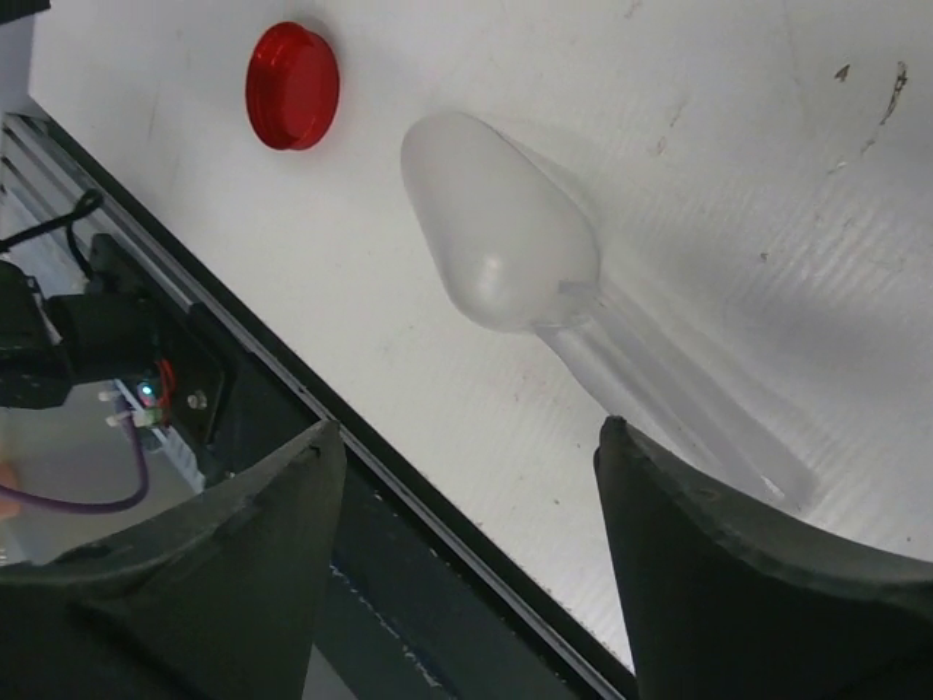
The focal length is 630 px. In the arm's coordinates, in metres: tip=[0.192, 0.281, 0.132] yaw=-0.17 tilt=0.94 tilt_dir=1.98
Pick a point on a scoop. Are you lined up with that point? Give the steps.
Scoop: at (508, 229)
Where the gripper would land if it went straight down: (657, 366)
Gap right in the image: about -0.068 m
Gap up in the image: about 0.054 m
Image right, in the arm's axes = (cos(yaw), sin(yaw)) = (cos(-0.17), sin(-0.17)) = (0.986, -0.169)
Image up, in the arm's axes = (-sin(yaw), cos(yaw)) = (0.169, 0.986)
Move = gap right * image right + gap up * image up = -0.068 * (0.986, -0.169) + 0.054 * (0.169, 0.986) = (-0.058, 0.065) m
New position = tip + move = (0.192, 0.281) + (-0.058, 0.065) = (0.134, 0.346) m
Distance to move = sqrt((-0.058)^2 + 0.065^2) = 0.087 m
Lined up (within 0.02 m)? 0.087 >= 0.02, so no
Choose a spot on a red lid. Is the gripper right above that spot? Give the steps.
Red lid: at (292, 66)
Where the gripper would land if it went straight down: (657, 366)
Gap right in the image: about -0.206 m
Gap up in the image: about 0.145 m
Image right, in the arm's axes = (cos(yaw), sin(yaw)) = (cos(-0.17), sin(-0.17)) = (0.986, -0.169)
Image up, in the arm's axes = (-sin(yaw), cos(yaw)) = (0.169, 0.986)
Move = gap right * image right + gap up * image up = -0.206 * (0.986, -0.169) + 0.145 * (0.169, 0.986) = (-0.179, 0.178) m
New position = tip + move = (0.192, 0.281) + (-0.179, 0.178) = (0.013, 0.459) m
Distance to move = sqrt((-0.179)^2 + 0.178^2) = 0.252 m
Lined up (within 0.02 m)? 0.252 >= 0.02, so no
